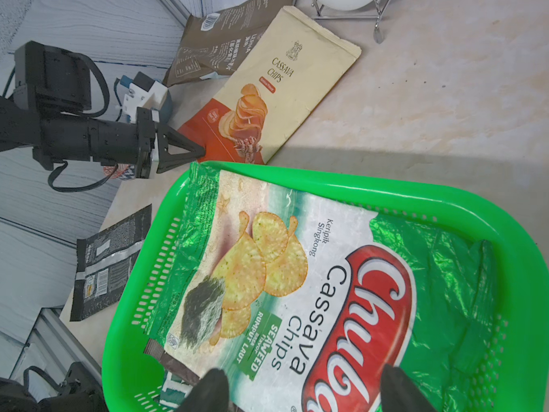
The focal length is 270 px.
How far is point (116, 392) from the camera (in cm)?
27.9
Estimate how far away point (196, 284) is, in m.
0.283
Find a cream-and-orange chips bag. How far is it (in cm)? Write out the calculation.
Location: (300, 58)
Edges: (205, 152), (316, 23)
Size in pixels = √((316 − 205)² + (152 − 23)²) = 170 px
True size ≈ 25.8 cm
Distance from the camera = focal length × true size / size in pixels = 270 × 25.8 / 170 = 41.0 cm
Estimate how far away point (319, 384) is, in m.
0.199
